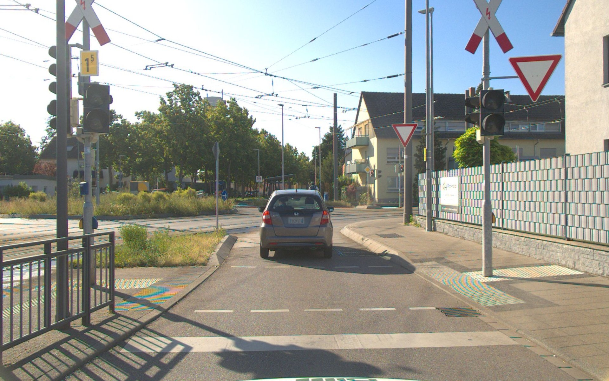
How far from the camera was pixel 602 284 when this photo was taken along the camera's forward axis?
769 centimetres

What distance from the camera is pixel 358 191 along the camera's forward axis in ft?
180

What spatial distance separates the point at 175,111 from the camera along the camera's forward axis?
192ft

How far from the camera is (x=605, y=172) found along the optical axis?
825 cm

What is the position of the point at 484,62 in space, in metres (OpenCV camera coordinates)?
(3.02, -2.05, 8.83)

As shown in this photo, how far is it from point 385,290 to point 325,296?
1.07 m

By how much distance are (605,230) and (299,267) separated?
5555 millimetres

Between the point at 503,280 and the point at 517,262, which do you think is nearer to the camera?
the point at 503,280

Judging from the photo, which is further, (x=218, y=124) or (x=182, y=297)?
(x=218, y=124)

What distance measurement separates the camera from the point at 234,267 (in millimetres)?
10289

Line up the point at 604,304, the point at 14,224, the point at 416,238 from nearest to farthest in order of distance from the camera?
the point at 604,304 < the point at 416,238 < the point at 14,224

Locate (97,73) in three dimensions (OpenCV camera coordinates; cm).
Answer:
(-342, -175, 827)

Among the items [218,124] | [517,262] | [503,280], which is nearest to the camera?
[503,280]

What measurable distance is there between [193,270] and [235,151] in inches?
2241

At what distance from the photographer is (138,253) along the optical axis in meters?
10.9

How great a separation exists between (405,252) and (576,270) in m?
3.71

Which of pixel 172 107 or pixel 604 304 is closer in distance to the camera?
pixel 604 304

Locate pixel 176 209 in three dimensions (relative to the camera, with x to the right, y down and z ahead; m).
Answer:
(-7.25, 1.16, 27.86)

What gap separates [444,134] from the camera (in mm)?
53000

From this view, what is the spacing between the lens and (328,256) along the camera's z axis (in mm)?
11399

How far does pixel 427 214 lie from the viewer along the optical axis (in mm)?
17210

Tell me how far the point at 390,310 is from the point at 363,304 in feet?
1.45

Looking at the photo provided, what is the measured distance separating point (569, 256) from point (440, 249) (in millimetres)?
3179
